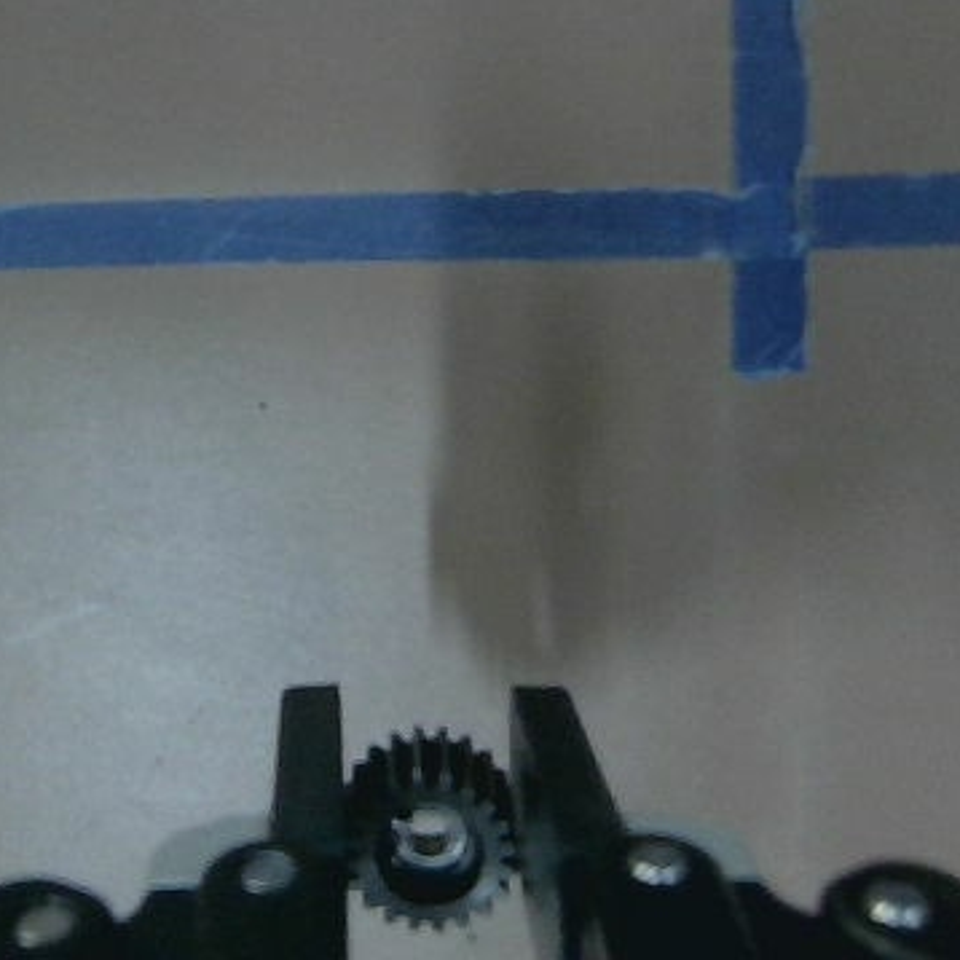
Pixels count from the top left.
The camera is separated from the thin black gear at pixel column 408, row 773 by 0.152 metres.
